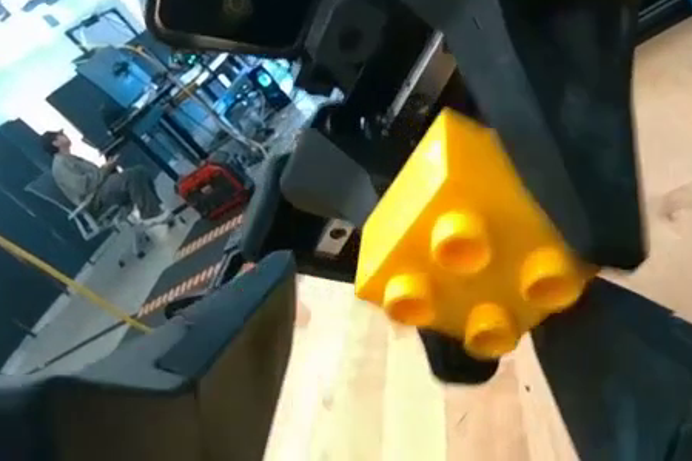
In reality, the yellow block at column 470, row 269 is 34 millimeters wide.
